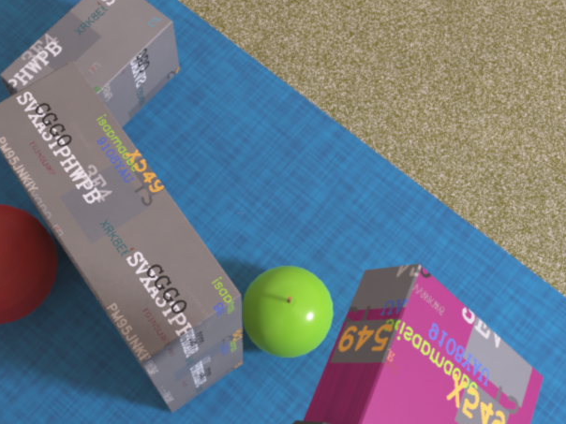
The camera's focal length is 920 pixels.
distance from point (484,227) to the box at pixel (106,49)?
Looks like 83.8 cm.
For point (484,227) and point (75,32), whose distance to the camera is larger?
Point (484,227) lies farther out.
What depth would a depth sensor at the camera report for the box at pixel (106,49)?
It's 66.3 cm away.
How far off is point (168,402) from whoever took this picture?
61.1 cm.
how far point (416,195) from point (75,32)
I get 28.4 cm.
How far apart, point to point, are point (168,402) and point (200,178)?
Looks like 18.5 cm.
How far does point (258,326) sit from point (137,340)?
About 17.2 cm apart.
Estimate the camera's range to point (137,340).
Around 46.8 cm.
